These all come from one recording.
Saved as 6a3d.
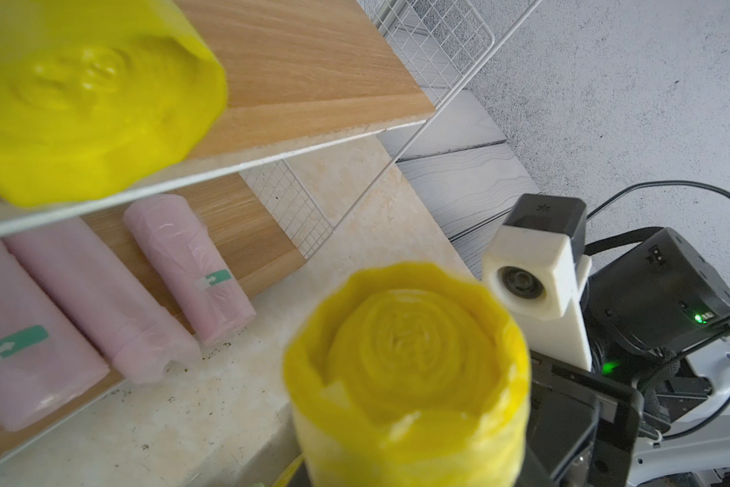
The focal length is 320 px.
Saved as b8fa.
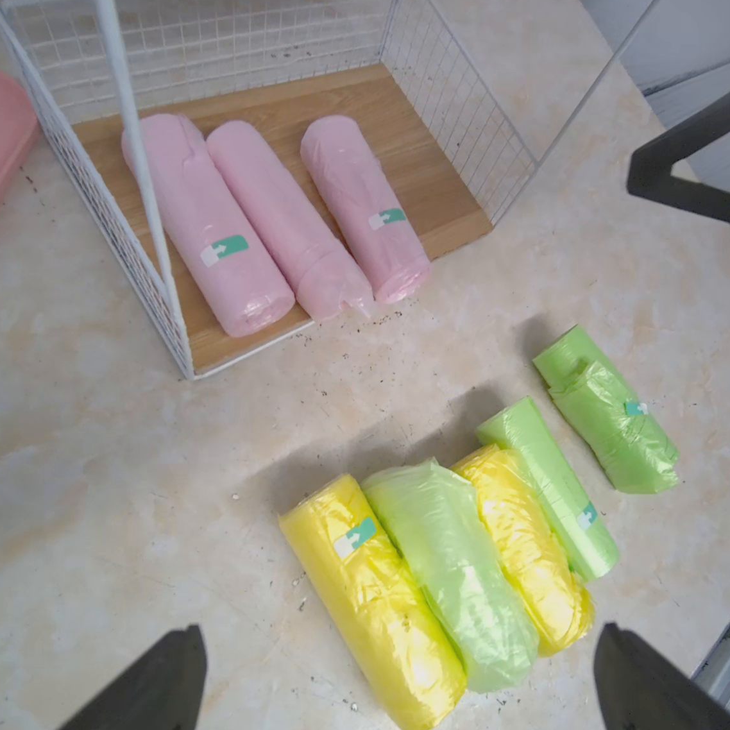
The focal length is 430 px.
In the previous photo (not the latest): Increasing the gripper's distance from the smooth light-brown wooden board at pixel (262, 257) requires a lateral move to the right.
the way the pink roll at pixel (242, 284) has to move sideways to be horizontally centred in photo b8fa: right.
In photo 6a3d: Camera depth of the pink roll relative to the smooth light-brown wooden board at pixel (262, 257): closer.
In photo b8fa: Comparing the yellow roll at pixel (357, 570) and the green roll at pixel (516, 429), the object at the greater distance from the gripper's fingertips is the green roll.
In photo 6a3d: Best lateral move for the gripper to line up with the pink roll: left.
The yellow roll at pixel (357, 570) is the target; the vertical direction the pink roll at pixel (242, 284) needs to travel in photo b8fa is down.
